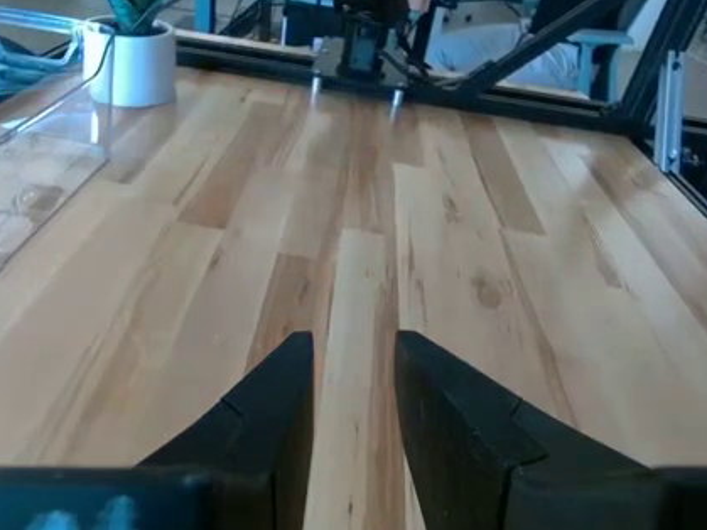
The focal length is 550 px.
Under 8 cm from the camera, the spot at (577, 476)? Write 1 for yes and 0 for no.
1
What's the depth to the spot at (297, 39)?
174.6 cm
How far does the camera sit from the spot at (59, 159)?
45.4 cm
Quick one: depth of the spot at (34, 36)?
50.4 cm
